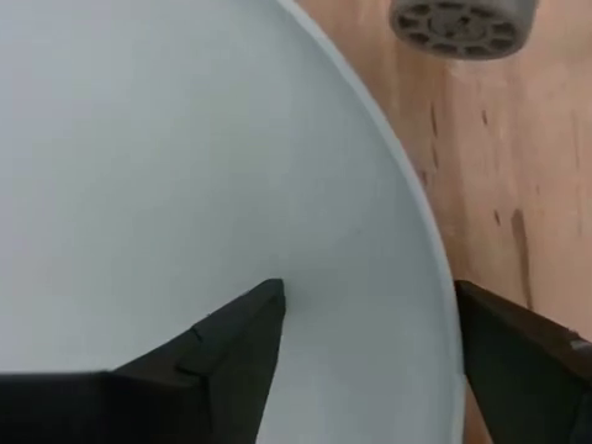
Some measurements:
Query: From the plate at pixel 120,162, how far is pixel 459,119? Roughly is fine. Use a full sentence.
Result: The Euclidean distance from the plate at pixel 120,162 to pixel 459,119 measures 4 inches.
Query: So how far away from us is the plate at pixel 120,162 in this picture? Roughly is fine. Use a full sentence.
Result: The plate at pixel 120,162 sits 5 inches from the camera.
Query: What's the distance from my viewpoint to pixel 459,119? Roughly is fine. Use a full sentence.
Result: The distance between the camera and pixel 459,119 comes out to 4 inches.
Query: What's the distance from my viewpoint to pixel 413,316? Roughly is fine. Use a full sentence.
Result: In camera coordinates, pixel 413,316 has a depth of 4 inches.
